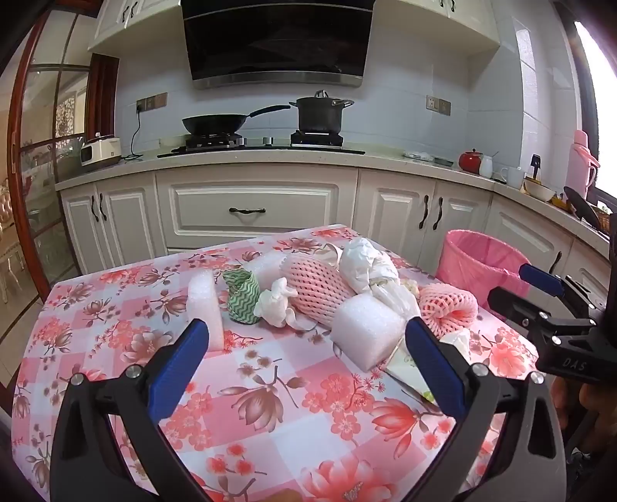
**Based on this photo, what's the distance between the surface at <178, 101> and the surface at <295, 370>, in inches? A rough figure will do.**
Approximately 60 in.

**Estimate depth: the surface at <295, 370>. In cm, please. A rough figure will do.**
Looks like 25 cm.

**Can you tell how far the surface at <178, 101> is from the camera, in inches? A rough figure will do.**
Roughly 41 in.

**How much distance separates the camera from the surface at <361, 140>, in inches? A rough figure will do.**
It's about 47 in away.

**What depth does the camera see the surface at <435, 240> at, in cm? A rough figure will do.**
The depth is 85 cm.

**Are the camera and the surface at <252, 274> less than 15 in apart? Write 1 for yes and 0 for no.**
1

